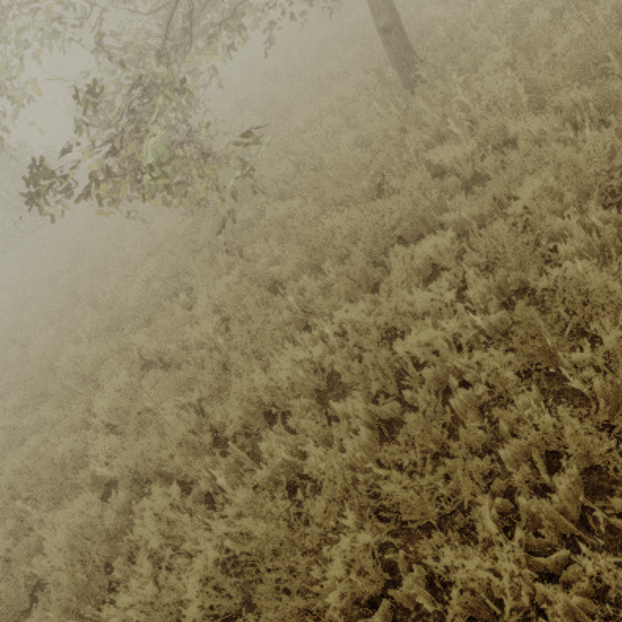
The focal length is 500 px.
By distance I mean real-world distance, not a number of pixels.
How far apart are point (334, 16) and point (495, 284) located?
13640 mm

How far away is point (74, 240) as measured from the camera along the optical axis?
15.9m

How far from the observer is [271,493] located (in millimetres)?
5122

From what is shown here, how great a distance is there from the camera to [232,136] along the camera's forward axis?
13.0m

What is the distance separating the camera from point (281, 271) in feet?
24.0

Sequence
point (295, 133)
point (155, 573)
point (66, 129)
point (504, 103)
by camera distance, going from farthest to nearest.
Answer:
point (66, 129)
point (295, 133)
point (504, 103)
point (155, 573)

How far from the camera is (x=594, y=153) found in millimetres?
4943

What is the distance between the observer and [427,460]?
4177 millimetres

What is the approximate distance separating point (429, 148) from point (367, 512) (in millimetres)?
5196

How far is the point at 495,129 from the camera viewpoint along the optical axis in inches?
256

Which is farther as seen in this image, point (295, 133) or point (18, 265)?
point (18, 265)

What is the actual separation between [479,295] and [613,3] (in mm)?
4554

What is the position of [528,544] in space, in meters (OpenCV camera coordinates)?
(1.29, 1.41, 3.55)

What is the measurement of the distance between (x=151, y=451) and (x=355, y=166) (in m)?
5.01

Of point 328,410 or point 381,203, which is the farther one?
point 381,203

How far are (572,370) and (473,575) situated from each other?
166 cm

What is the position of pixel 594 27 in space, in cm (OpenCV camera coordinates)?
(326, -335, 614)

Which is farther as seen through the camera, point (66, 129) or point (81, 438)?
point (66, 129)

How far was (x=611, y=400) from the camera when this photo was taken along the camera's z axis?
3842mm

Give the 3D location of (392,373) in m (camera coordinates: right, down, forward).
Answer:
(0.69, 0.53, 4.76)

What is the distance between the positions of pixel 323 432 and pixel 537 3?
278 inches

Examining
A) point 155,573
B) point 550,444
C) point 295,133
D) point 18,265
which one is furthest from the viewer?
point 18,265

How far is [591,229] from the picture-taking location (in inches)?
189
